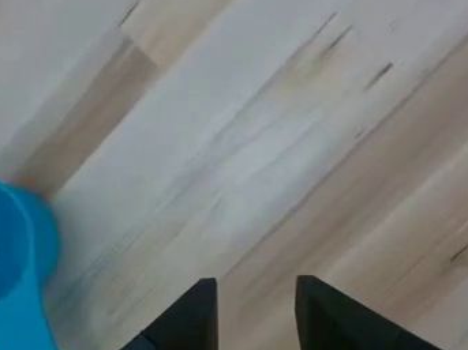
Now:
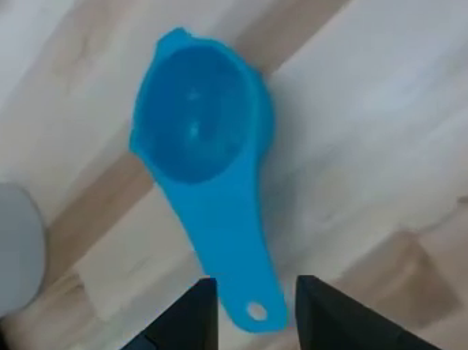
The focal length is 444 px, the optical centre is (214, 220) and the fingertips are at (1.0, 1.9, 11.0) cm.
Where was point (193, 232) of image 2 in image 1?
out of view
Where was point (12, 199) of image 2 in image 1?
out of view
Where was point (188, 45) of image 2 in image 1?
out of view
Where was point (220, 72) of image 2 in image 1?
[1, 206]
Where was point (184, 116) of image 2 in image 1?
out of view
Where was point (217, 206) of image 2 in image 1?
[8, 322]
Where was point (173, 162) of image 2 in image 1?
out of view
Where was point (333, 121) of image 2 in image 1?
[110, 230]
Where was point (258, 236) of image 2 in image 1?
[50, 342]
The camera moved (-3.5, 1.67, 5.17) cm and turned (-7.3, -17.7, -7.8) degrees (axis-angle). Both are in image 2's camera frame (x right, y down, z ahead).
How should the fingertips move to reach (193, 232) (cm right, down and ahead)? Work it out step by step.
Same point in image 1: out of view, so can't triangulate
Depth ≈ 20.0 cm
Right of the camera = (x - centre x) × depth / focal length = (193 - 214) × 20.0 / 444 = -0.9 cm
Down from the camera = (y - centre y) × depth / focal length = (232 - 220) × 20.0 / 444 = 0.5 cm
Offset = (right, down, depth) - fingertips = (-0.9, 0.5, 20.0) - (1.0, 1.9, 11.0) = (-1.9, -1.4, 9.0) cm
Between the fingers? no
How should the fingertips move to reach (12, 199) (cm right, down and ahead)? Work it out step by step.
Same point in image 1: out of view, so can't triangulate
Depth ≈ 29.9 cm
Right of the camera = (x - centre x) × depth / focal length = (12 - 214) × 29.9 / 444 = -13.6 cm
Down from the camera = (y - centre y) × depth / focal length = (199 - 220) × 29.9 / 444 = -1.4 cm
Offset = (right, down, depth) - fingertips = (-13.6, -1.4, 29.9) - (1.0, 1.9, 11.0) = (-14.6, -3.3, 18.9) cm
Between the fingers? no
